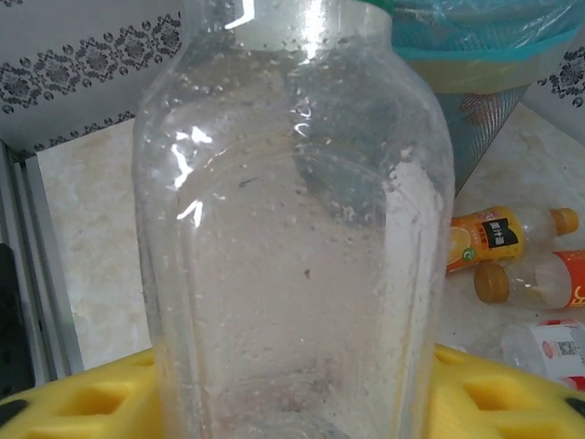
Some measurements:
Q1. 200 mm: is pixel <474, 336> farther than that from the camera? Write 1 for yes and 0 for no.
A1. 1

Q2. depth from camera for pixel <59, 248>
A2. 454 mm

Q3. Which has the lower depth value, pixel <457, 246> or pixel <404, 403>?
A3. pixel <404, 403>

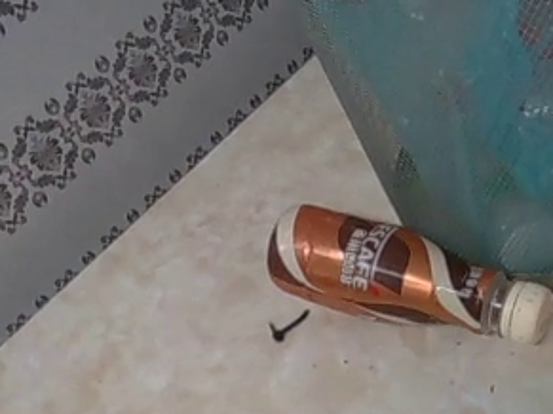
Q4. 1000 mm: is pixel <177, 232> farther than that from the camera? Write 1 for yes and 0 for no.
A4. 0

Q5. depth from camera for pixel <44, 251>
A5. 680 mm

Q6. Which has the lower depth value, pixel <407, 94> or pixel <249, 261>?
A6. pixel <407, 94>

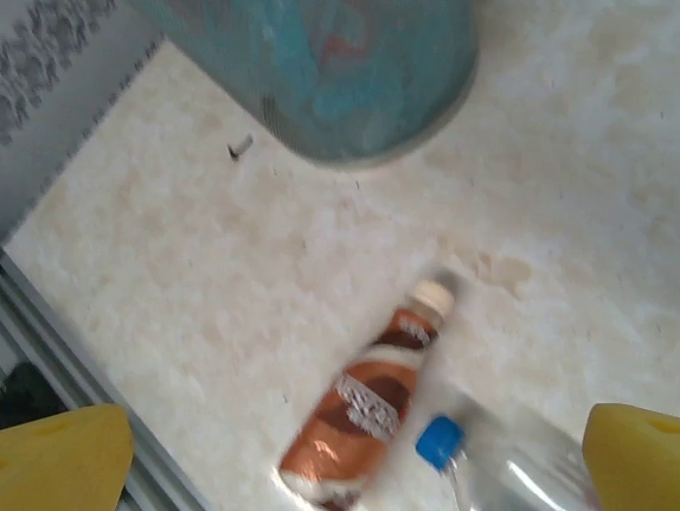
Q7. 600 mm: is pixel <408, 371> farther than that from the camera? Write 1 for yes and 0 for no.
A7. 0

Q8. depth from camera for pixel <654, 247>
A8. 309 mm

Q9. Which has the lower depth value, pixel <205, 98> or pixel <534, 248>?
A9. pixel <534, 248>

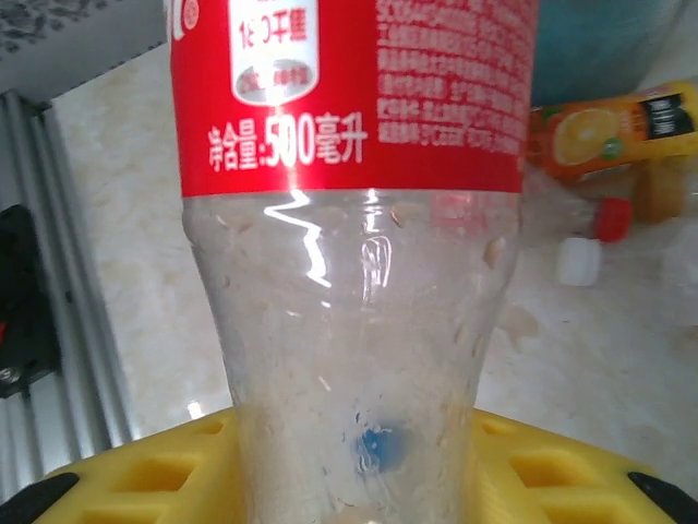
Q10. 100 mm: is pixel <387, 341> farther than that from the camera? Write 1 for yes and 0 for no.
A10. 0

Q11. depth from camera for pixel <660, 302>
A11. 292 mm

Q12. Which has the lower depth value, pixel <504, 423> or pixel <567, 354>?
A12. pixel <504, 423>

